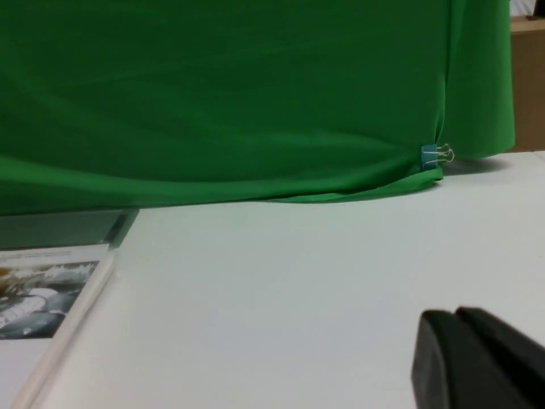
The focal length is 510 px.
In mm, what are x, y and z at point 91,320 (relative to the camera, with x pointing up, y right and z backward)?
(-96, -151, -423)

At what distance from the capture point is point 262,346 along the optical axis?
1.274 ft

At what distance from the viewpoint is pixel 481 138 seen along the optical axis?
63.1 cm

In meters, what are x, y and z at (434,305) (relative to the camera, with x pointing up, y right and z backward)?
(-0.083, 0.133, -0.427)

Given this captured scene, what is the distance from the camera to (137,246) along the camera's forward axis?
0.53 m

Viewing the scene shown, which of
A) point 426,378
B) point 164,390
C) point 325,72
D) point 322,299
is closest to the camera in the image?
point 426,378

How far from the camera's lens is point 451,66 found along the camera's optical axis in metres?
0.57

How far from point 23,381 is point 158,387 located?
90mm

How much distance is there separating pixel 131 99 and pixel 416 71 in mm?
306

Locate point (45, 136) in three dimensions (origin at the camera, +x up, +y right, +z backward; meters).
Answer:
(0.075, -0.252, -0.564)

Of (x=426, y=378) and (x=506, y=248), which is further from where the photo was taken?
(x=506, y=248)

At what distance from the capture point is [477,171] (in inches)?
26.91

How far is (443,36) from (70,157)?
42.5 centimetres

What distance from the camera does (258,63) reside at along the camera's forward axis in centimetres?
53.7

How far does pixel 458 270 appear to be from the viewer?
0.47m

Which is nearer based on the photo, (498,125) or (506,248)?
(506,248)

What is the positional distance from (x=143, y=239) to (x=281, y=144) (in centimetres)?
18.8

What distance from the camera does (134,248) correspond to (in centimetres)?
52.7

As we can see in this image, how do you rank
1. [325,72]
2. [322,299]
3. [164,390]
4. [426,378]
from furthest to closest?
1. [325,72]
2. [322,299]
3. [164,390]
4. [426,378]

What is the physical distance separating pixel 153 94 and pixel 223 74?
0.256 ft

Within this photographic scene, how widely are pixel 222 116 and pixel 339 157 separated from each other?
14.5 centimetres

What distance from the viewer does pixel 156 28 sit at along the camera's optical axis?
0.51 meters

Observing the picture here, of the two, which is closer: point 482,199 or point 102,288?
point 102,288
